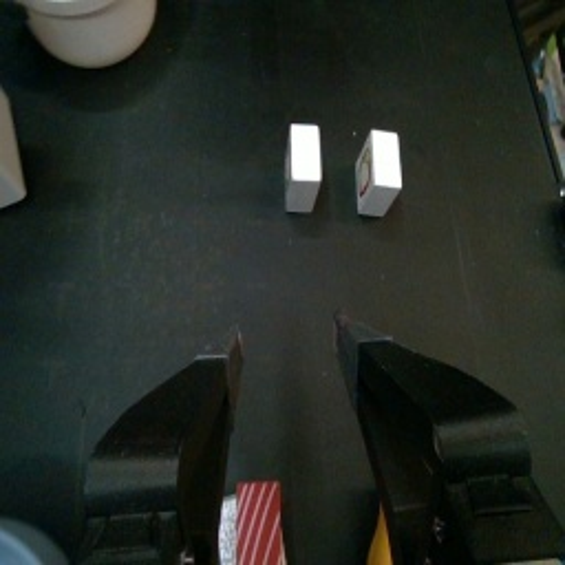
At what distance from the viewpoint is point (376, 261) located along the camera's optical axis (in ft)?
0.917

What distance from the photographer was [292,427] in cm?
24.6

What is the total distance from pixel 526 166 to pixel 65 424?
0.410 metres

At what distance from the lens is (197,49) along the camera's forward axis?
1.015 ft

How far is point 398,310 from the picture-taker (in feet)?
0.893

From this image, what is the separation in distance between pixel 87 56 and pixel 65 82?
2.9 centimetres

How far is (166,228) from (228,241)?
0.049 meters

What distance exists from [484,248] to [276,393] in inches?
7.80

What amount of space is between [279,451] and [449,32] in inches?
13.34

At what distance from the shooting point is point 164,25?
31.2 centimetres

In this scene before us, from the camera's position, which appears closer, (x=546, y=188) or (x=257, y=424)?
(x=257, y=424)

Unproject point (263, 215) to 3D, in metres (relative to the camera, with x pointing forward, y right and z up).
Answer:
(0.280, -0.016, 0.042)

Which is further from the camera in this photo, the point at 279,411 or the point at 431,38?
the point at 431,38

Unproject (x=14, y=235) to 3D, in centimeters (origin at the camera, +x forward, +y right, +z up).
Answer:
(25.8, -20.3, 2.8)

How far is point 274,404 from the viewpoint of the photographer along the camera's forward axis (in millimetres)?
248

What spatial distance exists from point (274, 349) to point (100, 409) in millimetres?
125

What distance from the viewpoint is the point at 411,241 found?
286 mm

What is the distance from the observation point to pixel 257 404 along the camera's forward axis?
9.72 inches

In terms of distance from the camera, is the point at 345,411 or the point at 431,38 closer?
the point at 345,411

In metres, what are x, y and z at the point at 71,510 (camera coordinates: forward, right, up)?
(0.222, -0.137, -0.110)

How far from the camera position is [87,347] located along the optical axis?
0.245 m
